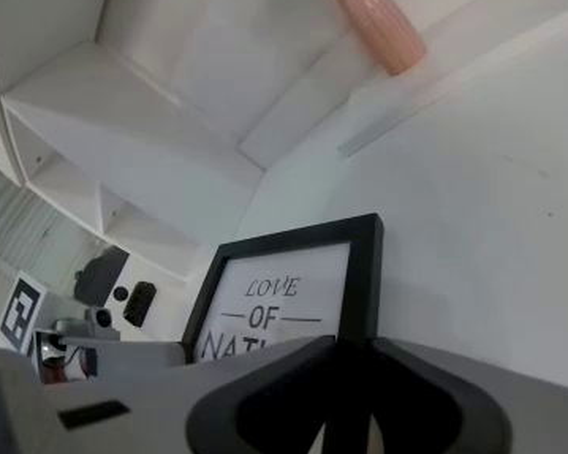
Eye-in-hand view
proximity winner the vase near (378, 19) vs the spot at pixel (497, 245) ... the spot at pixel (497, 245)
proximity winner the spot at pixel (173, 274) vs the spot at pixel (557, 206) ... the spot at pixel (557, 206)
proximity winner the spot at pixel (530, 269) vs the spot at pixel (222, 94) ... the spot at pixel (530, 269)
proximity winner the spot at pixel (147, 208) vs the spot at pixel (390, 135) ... the spot at pixel (390, 135)
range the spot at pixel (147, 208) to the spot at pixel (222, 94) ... 10.2 inches
